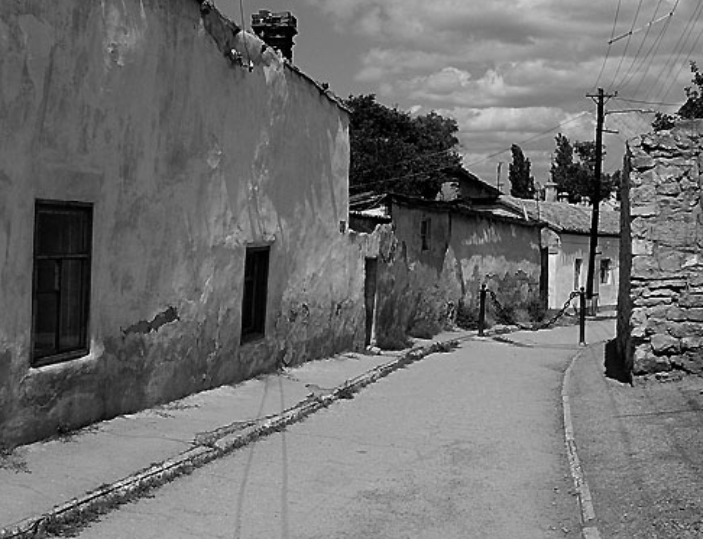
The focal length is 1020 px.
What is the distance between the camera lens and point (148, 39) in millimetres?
9570

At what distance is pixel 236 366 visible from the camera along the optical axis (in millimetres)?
12558

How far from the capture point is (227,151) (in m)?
11.8

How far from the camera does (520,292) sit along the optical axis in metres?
28.7

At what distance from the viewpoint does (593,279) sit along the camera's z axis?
41.3 metres

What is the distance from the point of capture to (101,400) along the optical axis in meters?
9.25

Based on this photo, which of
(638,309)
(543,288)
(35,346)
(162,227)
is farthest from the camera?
(543,288)

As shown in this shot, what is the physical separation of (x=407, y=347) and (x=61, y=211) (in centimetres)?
1137

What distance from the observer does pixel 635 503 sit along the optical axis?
25.0 ft

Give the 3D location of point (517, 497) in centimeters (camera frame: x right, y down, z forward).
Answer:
(132, 183, 824)

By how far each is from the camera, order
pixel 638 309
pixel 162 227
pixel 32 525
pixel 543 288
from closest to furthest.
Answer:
pixel 32 525
pixel 162 227
pixel 638 309
pixel 543 288

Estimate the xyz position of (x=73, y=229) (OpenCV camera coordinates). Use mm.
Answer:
(-2411, -350, 8752)

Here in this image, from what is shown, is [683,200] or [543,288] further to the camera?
[543,288]

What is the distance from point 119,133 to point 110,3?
115 centimetres

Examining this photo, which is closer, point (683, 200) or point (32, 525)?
point (32, 525)

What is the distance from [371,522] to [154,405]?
148 inches

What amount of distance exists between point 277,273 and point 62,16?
641cm

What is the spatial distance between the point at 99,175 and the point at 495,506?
4369 millimetres

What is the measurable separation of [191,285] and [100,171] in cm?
240

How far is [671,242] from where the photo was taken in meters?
12.2

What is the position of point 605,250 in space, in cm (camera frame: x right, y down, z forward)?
(1089, -81, 4422)

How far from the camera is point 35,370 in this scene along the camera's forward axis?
26.7 feet
